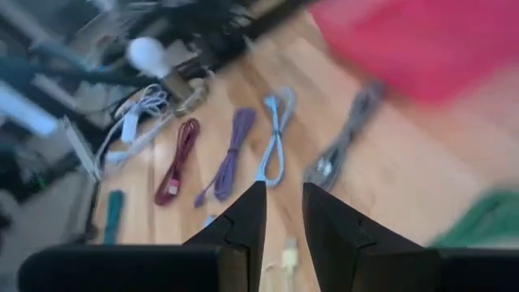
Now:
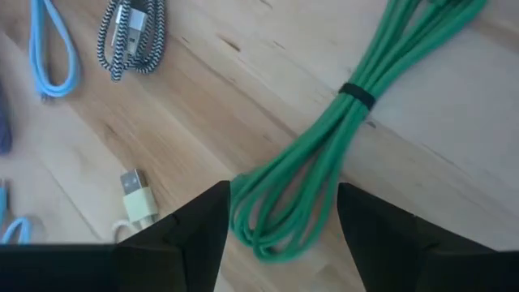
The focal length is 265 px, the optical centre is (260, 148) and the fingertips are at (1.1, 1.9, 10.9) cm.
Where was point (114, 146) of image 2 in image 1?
[286, 221]
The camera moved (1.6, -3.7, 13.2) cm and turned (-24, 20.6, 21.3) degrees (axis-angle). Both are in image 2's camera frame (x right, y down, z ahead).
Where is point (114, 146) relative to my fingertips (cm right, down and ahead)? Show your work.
In image 1: (286, 221)
Lens distortion: small
Without the rotation = (286, 221) rotated by (24, -20.6, -21.3) degrees = (194, 113)
Parallax in x = 194 - 114 = 80 px
Pixels from centre = 194 - 260 = -66 px
Depth = (focal length * move right - pixels from centre * move ahead) / parallax = (265 * 1.6 - (-66) * 13.2) / 80 = (424 - (-871.2)) / 80 = 1295.2 / 80 = 16.2 cm
Right of the camera = (x - centre x) * depth / focal length = (114 - 260) * 16.2 / 265 = -8.9 cm
Down from the camera = (y - centre y) * depth / focal length = (146 - 148) * 16.2 / 265 = -0.1 cm
Offset = (right, down, depth) - fingertips = (-8.9, -0.1, 16.2) - (1.1, 1.9, 10.9) = (-10.0, -2.0, 5.3) cm
Between the fingers? no
